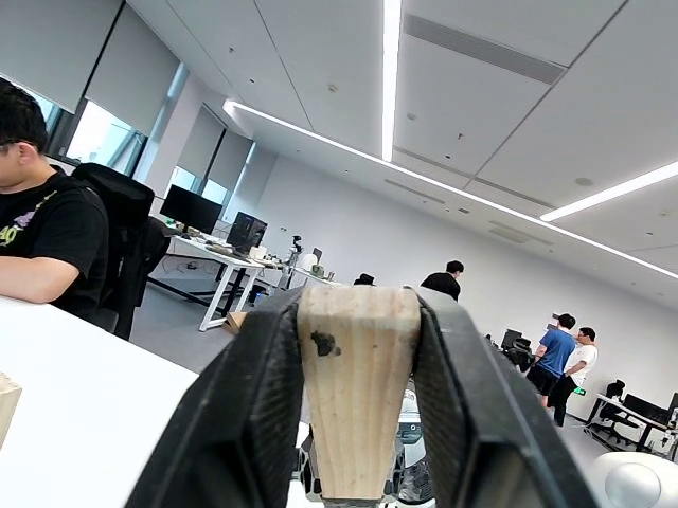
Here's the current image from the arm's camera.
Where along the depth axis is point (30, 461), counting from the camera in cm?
37.6 centimeters

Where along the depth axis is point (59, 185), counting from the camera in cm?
89.8 centimeters

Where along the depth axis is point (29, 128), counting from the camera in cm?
80.0 centimeters

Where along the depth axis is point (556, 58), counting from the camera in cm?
186.9 centimeters

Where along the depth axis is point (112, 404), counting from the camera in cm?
53.2 centimeters

